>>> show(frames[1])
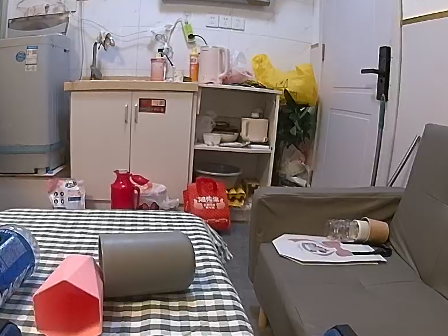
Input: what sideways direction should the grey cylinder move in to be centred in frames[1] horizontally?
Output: right
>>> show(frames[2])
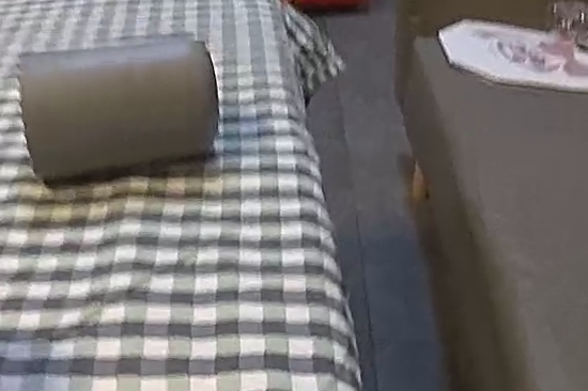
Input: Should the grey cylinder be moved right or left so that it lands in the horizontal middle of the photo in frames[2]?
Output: right
